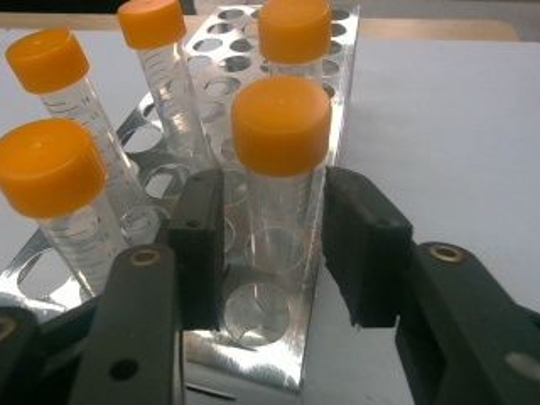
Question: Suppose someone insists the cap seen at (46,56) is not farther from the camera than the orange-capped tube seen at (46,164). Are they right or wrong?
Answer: wrong

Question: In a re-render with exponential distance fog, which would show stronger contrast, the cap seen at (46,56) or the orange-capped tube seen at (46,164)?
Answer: the orange-capped tube

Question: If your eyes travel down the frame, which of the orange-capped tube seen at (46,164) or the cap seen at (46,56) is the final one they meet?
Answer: the orange-capped tube

